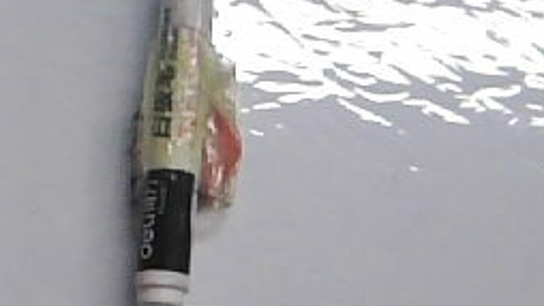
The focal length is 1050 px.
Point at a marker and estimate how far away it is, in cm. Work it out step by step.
Position in the image: (176, 93)
Edge pixels: (139, 141), (201, 146)
Apparent size = √((201 − 139)² + (146 − 141)²) = 62 px
Physical size ≈ 1.7 cm
Distance = focal length × physical size / apparent size = 1050 × 1.7 / 62 = 28.8 cm
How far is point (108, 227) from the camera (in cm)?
29.9
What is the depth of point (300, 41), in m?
0.317
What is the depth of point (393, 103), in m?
0.312
